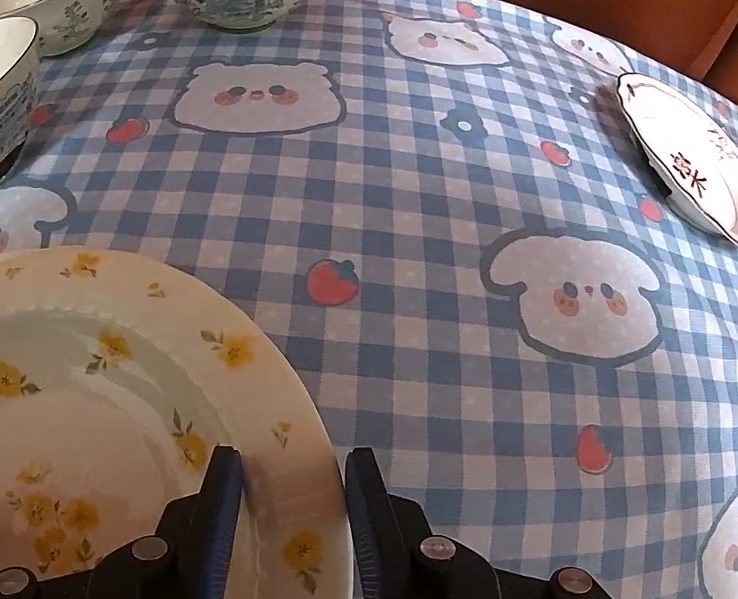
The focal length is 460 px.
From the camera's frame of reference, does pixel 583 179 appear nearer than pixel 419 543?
No

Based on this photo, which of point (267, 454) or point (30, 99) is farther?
point (30, 99)

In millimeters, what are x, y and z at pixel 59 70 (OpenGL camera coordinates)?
(-218, 181, -253)

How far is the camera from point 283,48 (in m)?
0.28

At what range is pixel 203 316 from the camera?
125 mm

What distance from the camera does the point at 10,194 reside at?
195 millimetres

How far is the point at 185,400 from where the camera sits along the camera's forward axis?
118 mm

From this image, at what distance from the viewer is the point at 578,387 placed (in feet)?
0.65

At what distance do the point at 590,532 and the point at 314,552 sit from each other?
0.454 ft

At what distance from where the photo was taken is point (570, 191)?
10.13 inches

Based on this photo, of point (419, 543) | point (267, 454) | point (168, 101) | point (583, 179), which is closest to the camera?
point (419, 543)

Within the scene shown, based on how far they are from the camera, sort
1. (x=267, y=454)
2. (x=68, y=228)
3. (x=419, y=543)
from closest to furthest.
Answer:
1. (x=419, y=543)
2. (x=267, y=454)
3. (x=68, y=228)

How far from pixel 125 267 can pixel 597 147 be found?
0.31 m

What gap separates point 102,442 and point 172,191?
134mm

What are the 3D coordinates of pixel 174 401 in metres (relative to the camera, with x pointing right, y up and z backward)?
(-0.055, -0.029, -0.120)

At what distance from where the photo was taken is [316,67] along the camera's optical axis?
0.28 m

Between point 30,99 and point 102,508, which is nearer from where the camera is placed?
point 102,508

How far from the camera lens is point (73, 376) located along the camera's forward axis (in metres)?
0.12

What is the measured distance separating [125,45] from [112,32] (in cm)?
3.4

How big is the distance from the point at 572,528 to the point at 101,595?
0.18 metres

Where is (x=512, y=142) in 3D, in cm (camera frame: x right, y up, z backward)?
(9.3, 9.9, -26.8)

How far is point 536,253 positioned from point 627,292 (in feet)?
0.20

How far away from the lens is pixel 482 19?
358 mm
